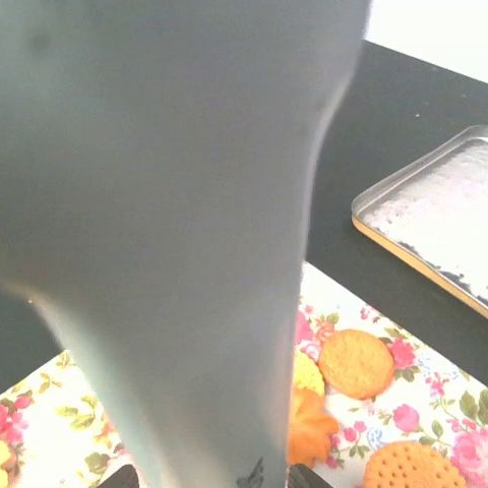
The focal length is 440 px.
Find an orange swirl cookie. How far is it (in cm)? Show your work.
Position in the image: (355, 360)
Edge pixels: (323, 347), (390, 380)
Apparent size = √((390 − 323)² + (380 − 347)²) = 75 px
Physical size ≈ 4.0 cm
Depth = focal length × physical size / apparent size = 440 × 4.0 / 75 = 23.5 cm
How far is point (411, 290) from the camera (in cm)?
29.6
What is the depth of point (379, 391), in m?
0.239
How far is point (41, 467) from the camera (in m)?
0.227
